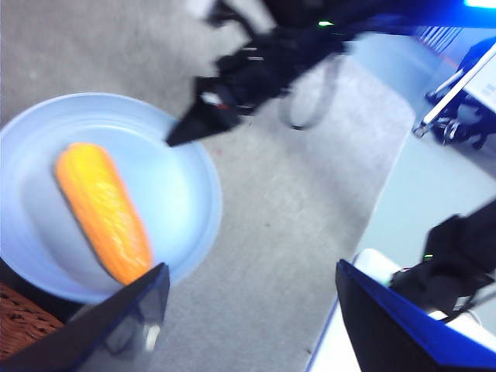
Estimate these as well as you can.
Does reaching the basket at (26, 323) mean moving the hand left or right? Looks like left.
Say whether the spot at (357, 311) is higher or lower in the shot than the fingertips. The spot at (357, 311) is lower in the shot.
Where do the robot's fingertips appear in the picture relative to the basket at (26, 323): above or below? The robot's fingertips appear above the basket at (26, 323) in the picture.
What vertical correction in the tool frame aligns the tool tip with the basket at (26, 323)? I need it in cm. You'd move 12.9 cm down.
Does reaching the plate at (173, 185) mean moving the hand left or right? Looks like left.
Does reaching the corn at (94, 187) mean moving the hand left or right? Looks like left.
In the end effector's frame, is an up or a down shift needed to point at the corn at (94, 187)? It's down.
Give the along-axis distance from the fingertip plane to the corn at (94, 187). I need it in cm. Close to 18.1 cm.
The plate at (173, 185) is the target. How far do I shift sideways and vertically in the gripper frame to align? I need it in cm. You'd move 9.6 cm left and 7.4 cm down.
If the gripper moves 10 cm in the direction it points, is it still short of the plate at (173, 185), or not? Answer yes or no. yes
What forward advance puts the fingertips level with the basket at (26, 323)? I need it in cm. Still 11.8 cm.
